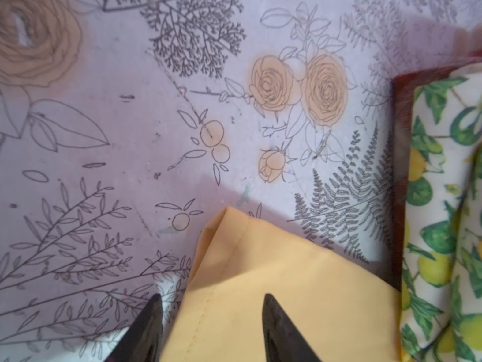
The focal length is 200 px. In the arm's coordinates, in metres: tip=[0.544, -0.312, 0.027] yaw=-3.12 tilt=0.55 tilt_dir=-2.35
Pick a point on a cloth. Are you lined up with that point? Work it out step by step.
Cloth: pixel (339, 303)
Where the gripper would land: (203, 294)
Offset right in the picture ≈ 0.093 m
Offset up in the picture ≈ -0.026 m
Picture right, in the arm's axes = (cos(yaw), sin(yaw)) = (cos(-3.12), sin(-3.12)) = (-1.000, -0.022)
Picture up, in the arm's axes = (-sin(yaw), cos(yaw)) = (0.022, -1.000)
Move = offset right · picture right + offset up · picture up = 0.093 · (-1.000, -0.022) + (-0.026) · (0.022, -1.000) = (-0.094, 0.024) m
Target = tip + move = (0.544, -0.312) + (-0.094, 0.024) = (0.450, -0.288) m
Length of the move = √((-0.094)² + 0.024²) = 0.097 m
Lined up (within 0.02 m)? 0.097 ≥ 0.02, so no
